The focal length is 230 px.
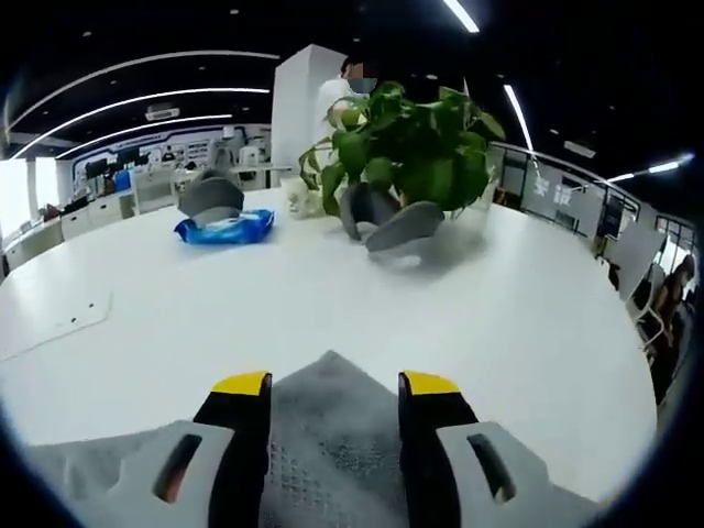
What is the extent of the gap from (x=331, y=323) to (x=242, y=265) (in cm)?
14.9

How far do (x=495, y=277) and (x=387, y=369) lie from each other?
23.6cm

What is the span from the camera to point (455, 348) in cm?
16.4

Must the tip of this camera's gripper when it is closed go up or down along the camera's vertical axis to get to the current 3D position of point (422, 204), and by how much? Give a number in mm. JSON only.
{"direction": "up", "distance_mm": 122}

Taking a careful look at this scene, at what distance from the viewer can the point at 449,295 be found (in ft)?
0.777

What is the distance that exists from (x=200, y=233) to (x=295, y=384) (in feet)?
0.974

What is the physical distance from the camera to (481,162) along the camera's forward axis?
310mm

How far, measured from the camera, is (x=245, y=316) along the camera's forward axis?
0.186 meters

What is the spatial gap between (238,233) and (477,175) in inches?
15.16

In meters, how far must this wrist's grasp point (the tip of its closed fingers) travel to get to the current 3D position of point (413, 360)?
0.062

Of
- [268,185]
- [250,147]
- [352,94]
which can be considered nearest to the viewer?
[352,94]

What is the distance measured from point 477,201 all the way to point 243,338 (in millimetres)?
490

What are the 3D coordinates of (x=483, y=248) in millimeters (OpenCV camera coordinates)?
(266, -38, 390)

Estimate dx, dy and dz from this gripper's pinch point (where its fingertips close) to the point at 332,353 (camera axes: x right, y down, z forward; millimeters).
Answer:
(-6, 10, 33)

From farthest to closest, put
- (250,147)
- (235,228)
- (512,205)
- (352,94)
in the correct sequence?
(512,205), (250,147), (352,94), (235,228)

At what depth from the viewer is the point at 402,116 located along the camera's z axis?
0.283 meters

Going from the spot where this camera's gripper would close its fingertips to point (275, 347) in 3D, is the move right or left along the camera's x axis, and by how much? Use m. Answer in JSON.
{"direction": "left", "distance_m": 0.048}

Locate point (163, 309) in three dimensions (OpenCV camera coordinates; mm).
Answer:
(-177, 41, 175)

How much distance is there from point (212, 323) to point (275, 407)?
9.7 cm

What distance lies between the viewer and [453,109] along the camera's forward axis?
11.24 inches

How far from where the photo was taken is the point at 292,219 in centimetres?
46.3

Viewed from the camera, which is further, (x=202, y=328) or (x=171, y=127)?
(x=171, y=127)

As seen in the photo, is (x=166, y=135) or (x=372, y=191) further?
(x=166, y=135)

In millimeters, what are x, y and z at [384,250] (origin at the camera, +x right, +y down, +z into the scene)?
(52, -23, 305)

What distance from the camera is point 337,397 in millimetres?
124

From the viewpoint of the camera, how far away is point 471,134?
0.359 meters

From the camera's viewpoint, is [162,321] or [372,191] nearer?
[162,321]
